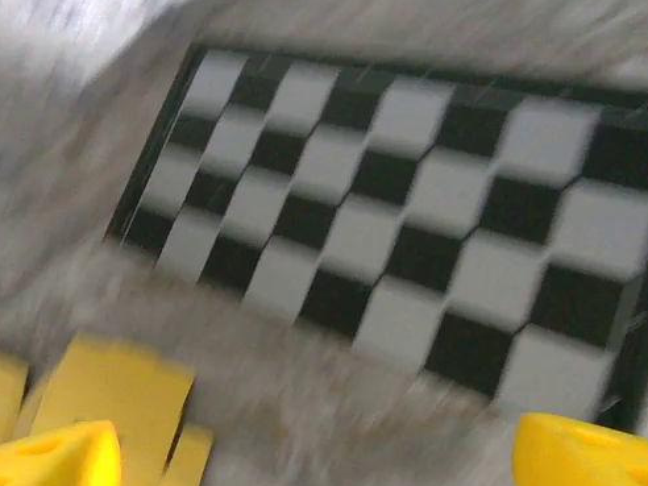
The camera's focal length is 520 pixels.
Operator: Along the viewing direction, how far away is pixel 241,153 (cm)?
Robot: 35.9 centimetres.
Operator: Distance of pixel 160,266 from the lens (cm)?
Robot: 41.3 centimetres.
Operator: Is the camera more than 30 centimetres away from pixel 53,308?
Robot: Yes.
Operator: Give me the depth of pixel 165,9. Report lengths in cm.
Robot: 44.8 centimetres.
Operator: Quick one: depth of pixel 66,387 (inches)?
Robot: 15.7 inches.
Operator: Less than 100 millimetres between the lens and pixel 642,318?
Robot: No.
